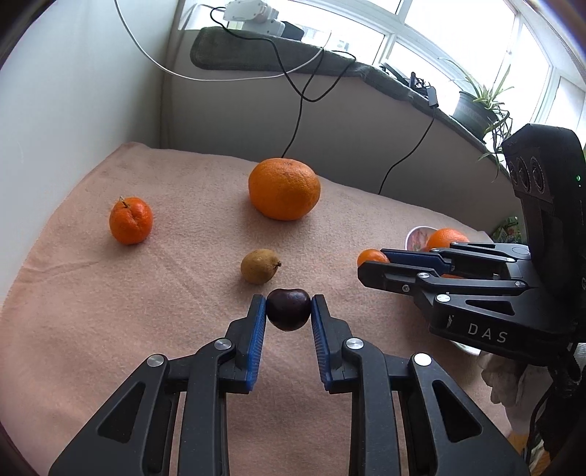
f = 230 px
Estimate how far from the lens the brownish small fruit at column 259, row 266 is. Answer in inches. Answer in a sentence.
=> The distance between the lens and the brownish small fruit at column 259, row 266 is 6.3in.
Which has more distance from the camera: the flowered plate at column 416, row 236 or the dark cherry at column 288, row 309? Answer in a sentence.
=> Between the dark cherry at column 288, row 309 and the flowered plate at column 416, row 236, the object deeper in the scene is the flowered plate.
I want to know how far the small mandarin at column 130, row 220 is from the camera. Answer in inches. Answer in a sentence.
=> The camera sees the small mandarin at column 130, row 220 at a depth of 5.7in.
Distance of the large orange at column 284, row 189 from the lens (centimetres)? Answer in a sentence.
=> Relative to the camera, the large orange at column 284, row 189 sits at a depth of 19.9cm.
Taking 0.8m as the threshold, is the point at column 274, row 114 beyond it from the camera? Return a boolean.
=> False
